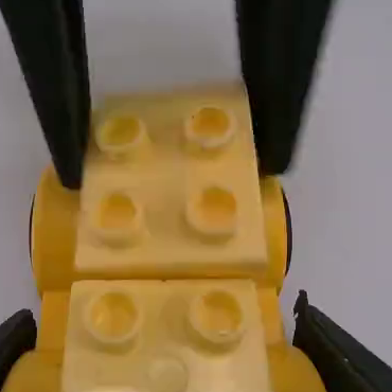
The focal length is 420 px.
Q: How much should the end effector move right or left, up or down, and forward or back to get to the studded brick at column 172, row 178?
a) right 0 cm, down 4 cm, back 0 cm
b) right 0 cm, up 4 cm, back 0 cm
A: b
